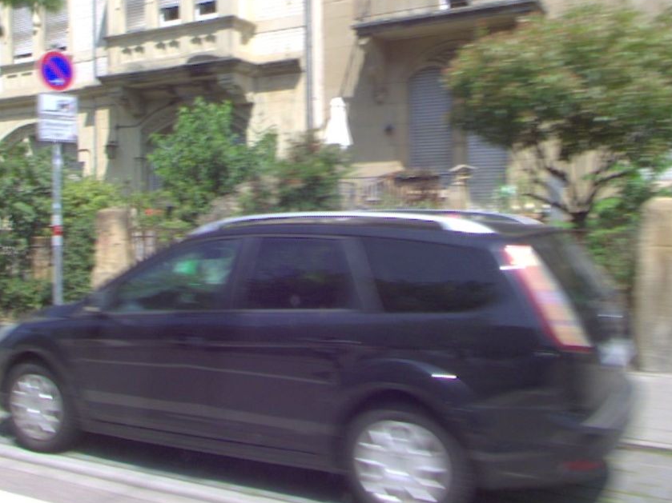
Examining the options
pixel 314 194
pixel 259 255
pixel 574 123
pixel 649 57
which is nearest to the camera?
pixel 259 255

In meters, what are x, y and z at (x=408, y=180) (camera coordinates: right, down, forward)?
(1.13, -1.09, 12.55)

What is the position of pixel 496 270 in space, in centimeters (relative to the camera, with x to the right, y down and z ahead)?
(76, 9, 383)

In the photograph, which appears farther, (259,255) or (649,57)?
(649,57)

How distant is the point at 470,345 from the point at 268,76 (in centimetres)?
1290

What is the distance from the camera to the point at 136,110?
1723cm

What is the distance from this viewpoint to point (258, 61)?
15999mm

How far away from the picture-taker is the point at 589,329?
3.82 metres

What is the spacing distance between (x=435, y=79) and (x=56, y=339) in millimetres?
11102

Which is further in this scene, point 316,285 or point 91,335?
point 91,335

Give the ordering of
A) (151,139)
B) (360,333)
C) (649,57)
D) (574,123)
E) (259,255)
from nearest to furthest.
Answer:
(360,333), (259,255), (649,57), (574,123), (151,139)

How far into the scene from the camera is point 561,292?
3843 millimetres

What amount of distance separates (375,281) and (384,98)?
37.0ft

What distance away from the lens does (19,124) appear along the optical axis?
19439mm

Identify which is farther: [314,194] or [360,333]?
[314,194]

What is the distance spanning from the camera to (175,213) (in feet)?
41.1

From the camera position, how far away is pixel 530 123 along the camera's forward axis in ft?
26.1

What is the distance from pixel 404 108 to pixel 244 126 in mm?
3555

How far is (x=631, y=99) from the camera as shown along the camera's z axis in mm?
7589

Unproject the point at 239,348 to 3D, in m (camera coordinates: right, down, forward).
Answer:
(-0.54, 0.51, 4.33)

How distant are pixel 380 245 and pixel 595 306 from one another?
3.60 ft

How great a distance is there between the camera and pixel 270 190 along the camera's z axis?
9.67 metres

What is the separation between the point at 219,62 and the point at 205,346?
11.8m
